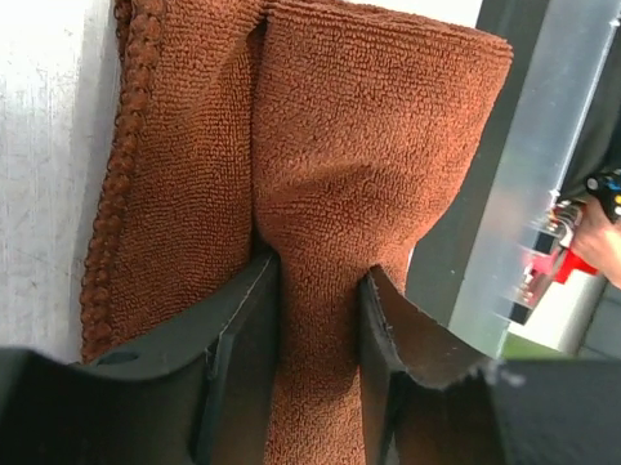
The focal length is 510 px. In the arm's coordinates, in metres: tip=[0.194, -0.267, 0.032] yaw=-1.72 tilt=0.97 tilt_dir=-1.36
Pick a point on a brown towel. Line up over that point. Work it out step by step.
Brown towel: at (317, 119)
Going straight down, the gripper lands at: (255, 233)
Error right in the picture ~ -0.002 m
Error up in the picture ~ 0.047 m
Picture right, in the arm's axes = (cos(yaw), sin(yaw)) = (cos(-1.72), sin(-1.72)) = (-0.149, -0.989)
Picture up, in the arm's axes = (-sin(yaw), cos(yaw)) = (0.989, -0.149)
Move = error right * picture right + error up * picture up = -0.002 * (-0.149, -0.989) + 0.047 * (0.989, -0.149) = (0.047, -0.005) m
New position = tip + move = (0.194, -0.267) + (0.047, -0.005) = (0.241, -0.272) m
Distance to move = sqrt(0.047**2 + (-0.005)**2) = 0.047 m
Already lined up (within 0.02 m)? 0.047 >= 0.02, so no
